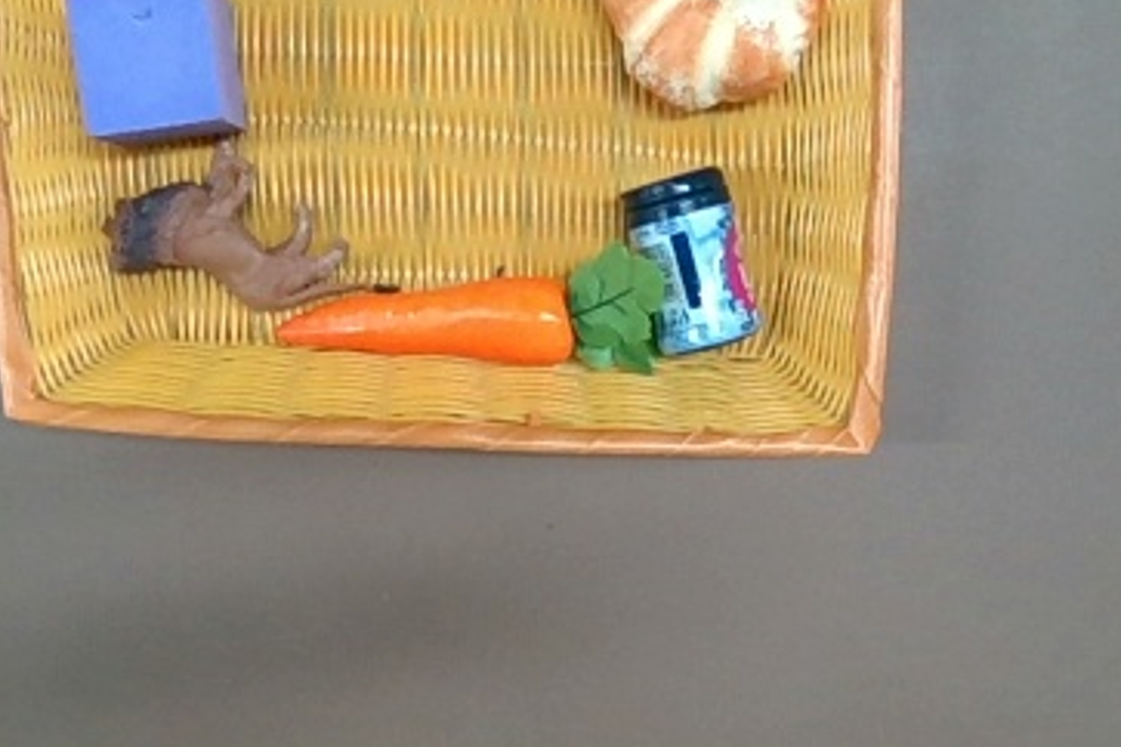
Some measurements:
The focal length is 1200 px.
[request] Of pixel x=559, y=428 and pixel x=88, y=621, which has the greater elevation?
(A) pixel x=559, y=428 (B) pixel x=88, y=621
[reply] A
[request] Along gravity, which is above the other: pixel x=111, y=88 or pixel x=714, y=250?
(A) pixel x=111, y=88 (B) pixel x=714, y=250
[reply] A
